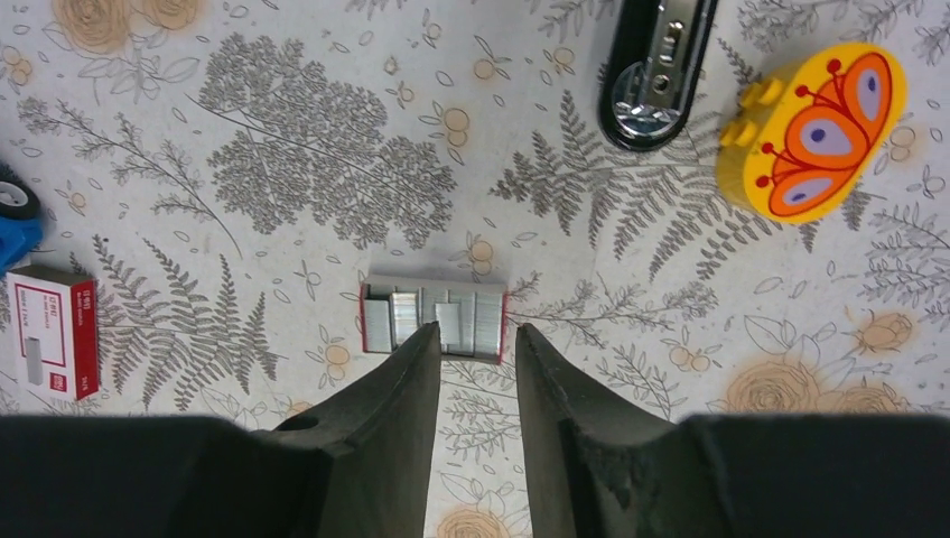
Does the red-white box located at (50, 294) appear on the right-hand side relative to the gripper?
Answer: no
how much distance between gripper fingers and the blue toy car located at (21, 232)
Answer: Looks like 24.6 cm.
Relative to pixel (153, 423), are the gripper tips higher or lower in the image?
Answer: The gripper tips are higher in the image.
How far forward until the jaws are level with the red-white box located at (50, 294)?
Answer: 6.8 cm forward.
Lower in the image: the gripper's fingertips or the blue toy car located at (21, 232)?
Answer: The gripper's fingertips are lower in the image.
